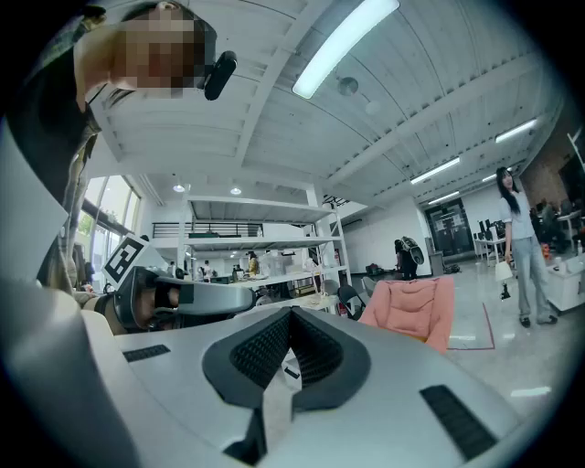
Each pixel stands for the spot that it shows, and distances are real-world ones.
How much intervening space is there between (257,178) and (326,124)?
1.408 metres

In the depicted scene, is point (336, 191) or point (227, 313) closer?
point (227, 313)

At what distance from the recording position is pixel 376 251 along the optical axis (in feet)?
15.796

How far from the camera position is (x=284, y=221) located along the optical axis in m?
2.273

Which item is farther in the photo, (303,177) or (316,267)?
(303,177)

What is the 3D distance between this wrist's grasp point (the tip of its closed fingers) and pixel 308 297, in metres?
2.024

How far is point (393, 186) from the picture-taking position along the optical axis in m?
3.365

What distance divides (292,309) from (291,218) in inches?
82.40

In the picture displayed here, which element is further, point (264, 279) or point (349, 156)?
point (349, 156)

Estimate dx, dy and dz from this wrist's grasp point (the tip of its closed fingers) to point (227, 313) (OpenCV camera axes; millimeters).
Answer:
(-57, 21, 13)

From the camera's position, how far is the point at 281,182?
8.041 feet

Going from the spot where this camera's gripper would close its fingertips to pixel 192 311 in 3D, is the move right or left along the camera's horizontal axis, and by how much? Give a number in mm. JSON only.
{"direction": "left", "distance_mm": 89}

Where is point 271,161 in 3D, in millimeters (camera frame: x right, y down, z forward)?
(-371, -1365, 2226)

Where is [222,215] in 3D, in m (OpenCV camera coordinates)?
(-0.894, -0.302, 1.650)

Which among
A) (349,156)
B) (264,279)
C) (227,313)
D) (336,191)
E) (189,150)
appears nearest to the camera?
(227,313)

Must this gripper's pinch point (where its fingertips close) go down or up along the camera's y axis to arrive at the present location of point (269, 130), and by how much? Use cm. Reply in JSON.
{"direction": "up", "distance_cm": 156.4}

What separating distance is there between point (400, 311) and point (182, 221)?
6.557 feet

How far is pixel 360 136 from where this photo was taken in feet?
5.853

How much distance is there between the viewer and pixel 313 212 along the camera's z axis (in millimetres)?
1983

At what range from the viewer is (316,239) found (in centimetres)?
174.8

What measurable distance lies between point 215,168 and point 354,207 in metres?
4.382

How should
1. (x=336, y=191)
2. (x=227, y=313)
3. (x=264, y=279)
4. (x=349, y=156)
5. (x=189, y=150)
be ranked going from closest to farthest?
1. (x=227, y=313)
2. (x=264, y=279)
3. (x=189, y=150)
4. (x=349, y=156)
5. (x=336, y=191)

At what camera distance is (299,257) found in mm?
1707

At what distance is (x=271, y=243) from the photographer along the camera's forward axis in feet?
5.320

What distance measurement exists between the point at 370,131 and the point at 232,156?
7.277 feet

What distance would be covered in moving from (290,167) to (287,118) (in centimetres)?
103.3

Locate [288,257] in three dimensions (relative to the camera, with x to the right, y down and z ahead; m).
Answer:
(-0.044, 0.221, 1.627)
